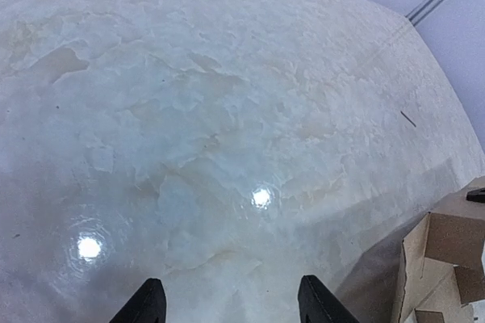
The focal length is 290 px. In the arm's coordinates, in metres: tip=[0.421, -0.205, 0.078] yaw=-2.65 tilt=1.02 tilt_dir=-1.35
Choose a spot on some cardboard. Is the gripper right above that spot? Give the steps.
Cardboard: at (441, 278)
Going straight down, the gripper lands at: (186, 291)
Error right in the picture: about 0.287 m
Error up in the picture: about -0.019 m (measured in the arm's xy plane; from this camera angle, the point appears above the landing spot)
Picture right, in the arm's axes = (cos(yaw), sin(yaw)) = (cos(-2.65), sin(-2.65)) = (-0.882, -0.472)
Picture up, in the arm's axes = (-sin(yaw), cos(yaw)) = (0.472, -0.882)
Move = error right * picture right + error up * picture up = 0.287 * (-0.882, -0.472) + (-0.019) * (0.472, -0.882) = (-0.262, -0.119) m
Target = tip + move = (0.421, -0.205) + (-0.262, -0.119) = (0.159, -0.324) m
Length of the move = sqrt((-0.262)^2 + (-0.119)^2) = 0.288 m
Lined up (within 0.02 m)? 0.288 >= 0.02, so no
